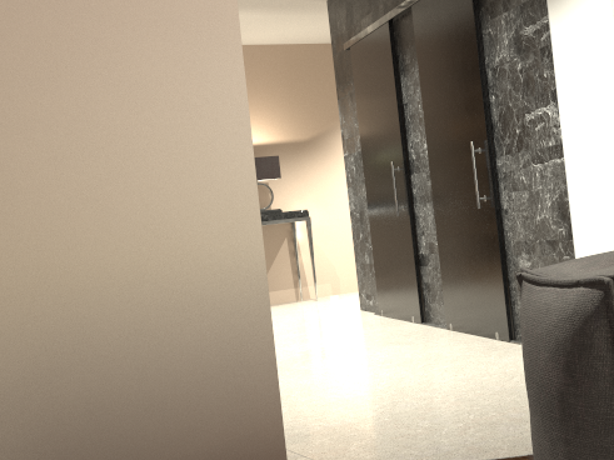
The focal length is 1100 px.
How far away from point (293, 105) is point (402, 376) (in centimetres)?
620

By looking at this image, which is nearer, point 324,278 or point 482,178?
point 482,178

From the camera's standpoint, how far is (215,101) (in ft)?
10.8

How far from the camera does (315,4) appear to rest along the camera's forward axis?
356 inches

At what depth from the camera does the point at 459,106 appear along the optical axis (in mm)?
6115

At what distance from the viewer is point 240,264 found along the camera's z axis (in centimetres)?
331

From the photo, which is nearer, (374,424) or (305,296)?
(374,424)

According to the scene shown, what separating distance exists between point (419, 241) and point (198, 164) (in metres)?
4.10

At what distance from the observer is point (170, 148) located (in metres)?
3.28

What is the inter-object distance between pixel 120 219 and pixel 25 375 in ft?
1.58

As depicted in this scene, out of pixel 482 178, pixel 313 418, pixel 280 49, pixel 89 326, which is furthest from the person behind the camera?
pixel 280 49

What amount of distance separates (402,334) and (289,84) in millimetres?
4675

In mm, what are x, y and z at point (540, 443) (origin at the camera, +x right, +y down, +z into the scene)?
(253, 234, 1189)

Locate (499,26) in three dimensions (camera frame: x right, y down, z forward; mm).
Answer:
(968, -1038, 5524)

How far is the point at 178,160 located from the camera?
3.28 metres

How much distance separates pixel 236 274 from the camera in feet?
10.8

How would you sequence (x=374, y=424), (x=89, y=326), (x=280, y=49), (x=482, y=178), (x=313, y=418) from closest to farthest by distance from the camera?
1. (x=89, y=326)
2. (x=374, y=424)
3. (x=313, y=418)
4. (x=482, y=178)
5. (x=280, y=49)

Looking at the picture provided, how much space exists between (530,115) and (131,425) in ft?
9.09

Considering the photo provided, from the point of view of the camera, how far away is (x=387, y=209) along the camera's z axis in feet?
25.4

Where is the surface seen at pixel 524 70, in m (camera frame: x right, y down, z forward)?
(1.05, -0.78, 5.28)

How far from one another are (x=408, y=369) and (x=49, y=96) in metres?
2.62

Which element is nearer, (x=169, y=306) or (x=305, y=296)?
(x=169, y=306)

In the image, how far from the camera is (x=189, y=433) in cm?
327
